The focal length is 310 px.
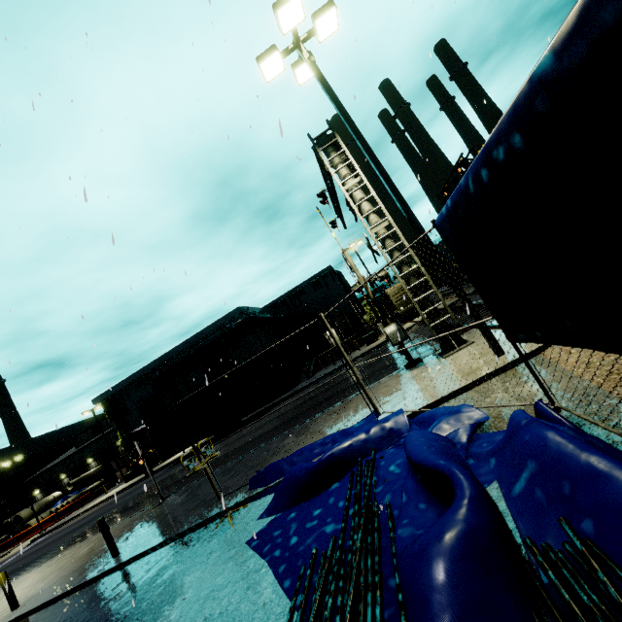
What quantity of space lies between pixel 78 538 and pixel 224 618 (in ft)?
70.4

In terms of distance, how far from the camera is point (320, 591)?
332cm

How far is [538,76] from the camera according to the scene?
171 cm

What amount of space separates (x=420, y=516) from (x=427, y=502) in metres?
0.23

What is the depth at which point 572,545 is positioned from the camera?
8.07ft

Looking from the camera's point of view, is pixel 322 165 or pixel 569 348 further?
pixel 322 165

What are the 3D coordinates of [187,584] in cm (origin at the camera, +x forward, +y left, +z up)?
(556, 222, -489)

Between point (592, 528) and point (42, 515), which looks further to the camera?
point (42, 515)

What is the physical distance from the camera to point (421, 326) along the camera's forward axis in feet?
78.2

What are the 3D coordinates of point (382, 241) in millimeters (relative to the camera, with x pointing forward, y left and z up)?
(10758, -2471, 2404)

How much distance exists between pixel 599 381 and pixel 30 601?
16.3 metres

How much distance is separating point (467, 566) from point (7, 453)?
79.3m

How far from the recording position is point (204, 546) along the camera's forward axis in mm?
6738

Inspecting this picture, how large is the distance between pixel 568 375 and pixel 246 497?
24.3 ft

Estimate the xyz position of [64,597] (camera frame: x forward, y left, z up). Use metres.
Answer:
(8.73, 6.92, -8.04)

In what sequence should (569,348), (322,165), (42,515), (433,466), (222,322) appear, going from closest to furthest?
(433,466) < (569,348) < (322,165) < (222,322) < (42,515)

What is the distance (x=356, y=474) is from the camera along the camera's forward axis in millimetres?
5566

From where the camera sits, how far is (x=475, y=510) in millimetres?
2709

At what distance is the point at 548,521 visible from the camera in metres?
2.77

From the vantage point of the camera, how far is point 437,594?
88.7 inches

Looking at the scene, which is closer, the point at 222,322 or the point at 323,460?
the point at 323,460

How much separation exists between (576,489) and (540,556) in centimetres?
73

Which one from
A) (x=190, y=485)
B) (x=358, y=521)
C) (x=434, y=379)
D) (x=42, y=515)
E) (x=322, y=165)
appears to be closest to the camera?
(x=358, y=521)
